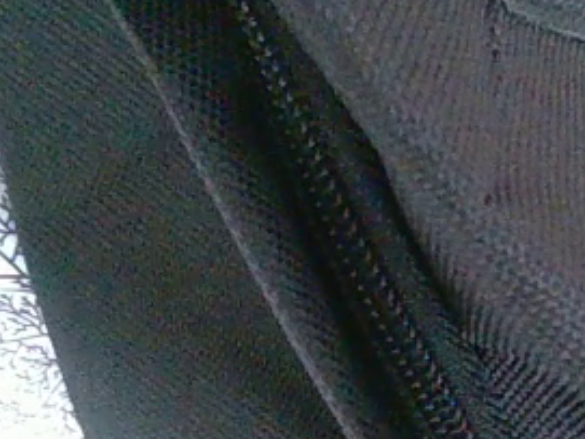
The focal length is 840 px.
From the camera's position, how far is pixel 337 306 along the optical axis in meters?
0.085

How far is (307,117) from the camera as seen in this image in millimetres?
83

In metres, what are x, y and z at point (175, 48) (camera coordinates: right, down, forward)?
(-0.011, -0.016, 0.086)

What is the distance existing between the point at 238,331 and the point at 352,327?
0.027 m

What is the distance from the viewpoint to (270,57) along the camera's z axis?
0.084 metres

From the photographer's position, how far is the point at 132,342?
0.116m

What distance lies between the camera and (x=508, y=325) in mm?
80

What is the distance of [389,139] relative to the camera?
0.080m

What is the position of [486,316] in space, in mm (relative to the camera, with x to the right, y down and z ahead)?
(19, 9, 80)

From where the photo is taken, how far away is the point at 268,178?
86 mm

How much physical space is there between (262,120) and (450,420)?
35 millimetres

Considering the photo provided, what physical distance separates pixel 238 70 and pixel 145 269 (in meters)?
0.039

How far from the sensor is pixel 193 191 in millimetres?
113

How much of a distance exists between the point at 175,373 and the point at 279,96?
1.76 inches

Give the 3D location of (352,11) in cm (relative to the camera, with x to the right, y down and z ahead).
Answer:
(0.6, -1.9, 8.1)

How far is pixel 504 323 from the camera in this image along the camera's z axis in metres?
0.080

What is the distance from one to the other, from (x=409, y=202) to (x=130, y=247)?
4.9cm
